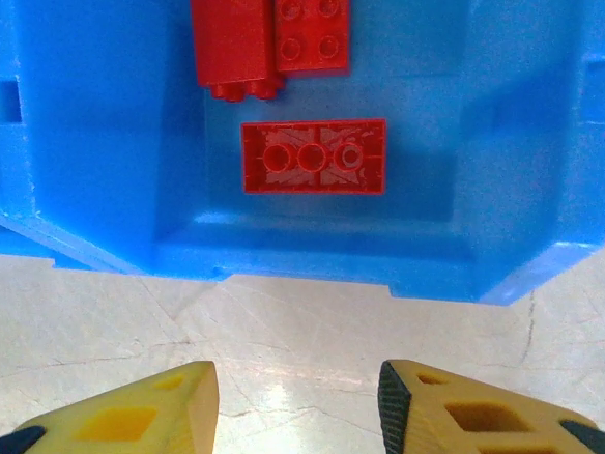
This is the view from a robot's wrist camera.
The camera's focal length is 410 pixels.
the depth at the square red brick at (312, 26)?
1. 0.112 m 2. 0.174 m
2.
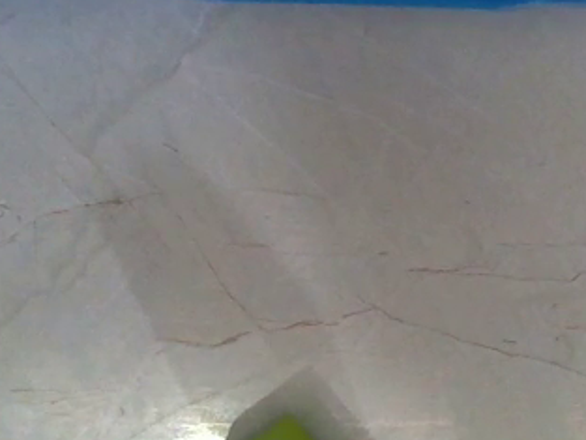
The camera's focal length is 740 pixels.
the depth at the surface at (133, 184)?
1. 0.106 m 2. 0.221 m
2.
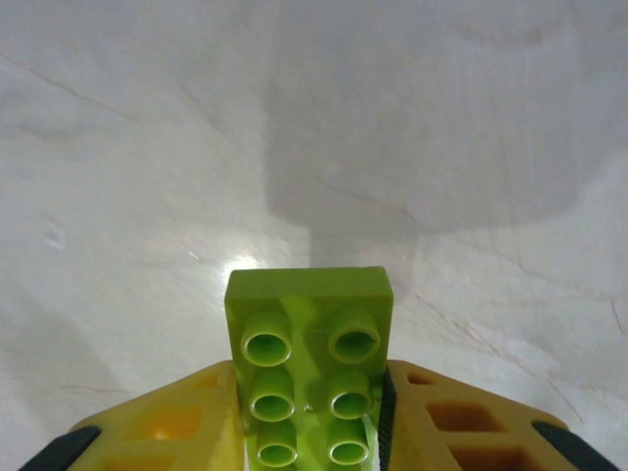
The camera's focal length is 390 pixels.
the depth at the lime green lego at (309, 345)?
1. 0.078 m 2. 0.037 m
1.
